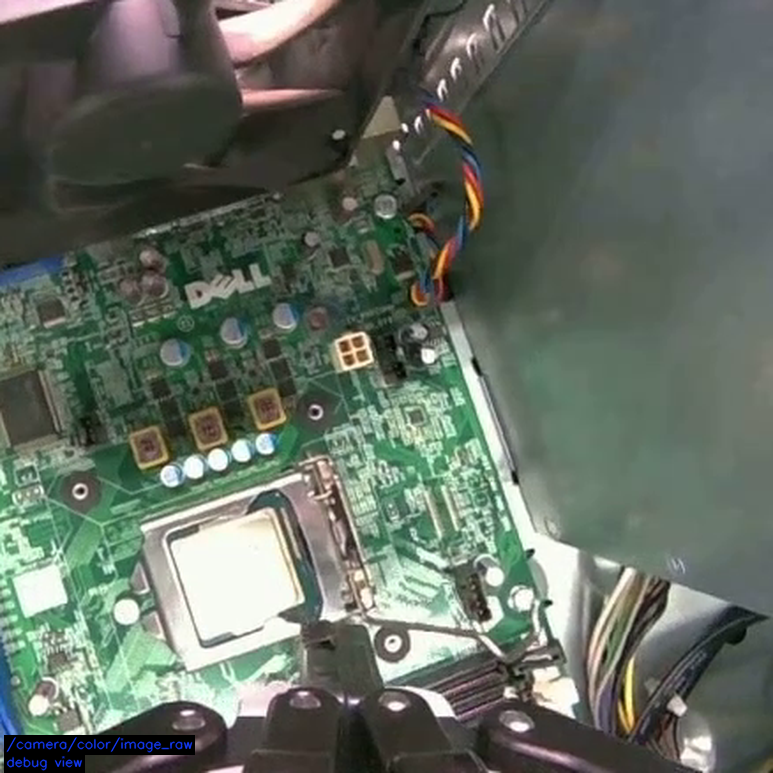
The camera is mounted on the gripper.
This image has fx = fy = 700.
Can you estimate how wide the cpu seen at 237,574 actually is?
approximately 33 mm
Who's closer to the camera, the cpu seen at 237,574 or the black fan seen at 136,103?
the black fan
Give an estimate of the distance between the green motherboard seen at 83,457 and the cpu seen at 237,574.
approximately 58 mm
